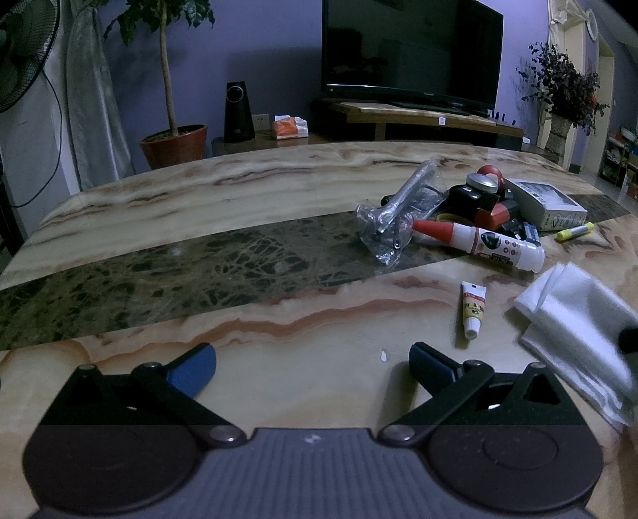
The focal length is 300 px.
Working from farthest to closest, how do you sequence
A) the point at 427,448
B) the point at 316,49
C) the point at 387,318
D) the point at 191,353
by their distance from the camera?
the point at 316,49 > the point at 387,318 > the point at 191,353 > the point at 427,448

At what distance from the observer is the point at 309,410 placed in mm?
132

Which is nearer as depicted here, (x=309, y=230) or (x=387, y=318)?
(x=387, y=318)

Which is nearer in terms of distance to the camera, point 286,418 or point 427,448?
point 427,448

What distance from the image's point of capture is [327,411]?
132 mm

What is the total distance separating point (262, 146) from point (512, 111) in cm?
197.4

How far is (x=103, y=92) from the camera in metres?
0.68

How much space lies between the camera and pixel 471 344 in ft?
0.53

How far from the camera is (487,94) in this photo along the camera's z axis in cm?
121.4

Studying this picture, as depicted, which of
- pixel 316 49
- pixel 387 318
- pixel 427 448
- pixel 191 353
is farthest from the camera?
pixel 316 49

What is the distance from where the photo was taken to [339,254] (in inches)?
9.24

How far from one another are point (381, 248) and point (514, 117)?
239.3 cm

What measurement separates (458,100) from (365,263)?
1.49 m

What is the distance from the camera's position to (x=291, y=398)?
5.43 inches

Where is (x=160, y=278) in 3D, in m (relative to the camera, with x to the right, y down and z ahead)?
(-0.121, 0.002, 0.212)

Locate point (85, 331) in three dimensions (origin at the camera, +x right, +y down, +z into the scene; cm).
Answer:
(-16.5, 4.1, 16.4)

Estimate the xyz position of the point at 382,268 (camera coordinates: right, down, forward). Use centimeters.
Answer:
(5.2, -0.5, 22.0)

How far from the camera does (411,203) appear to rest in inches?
9.97

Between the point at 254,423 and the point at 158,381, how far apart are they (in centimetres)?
6.1

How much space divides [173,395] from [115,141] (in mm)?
1117

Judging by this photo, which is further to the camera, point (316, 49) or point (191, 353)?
point (316, 49)

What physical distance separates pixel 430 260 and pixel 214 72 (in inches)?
52.01

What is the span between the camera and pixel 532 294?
0.565 feet
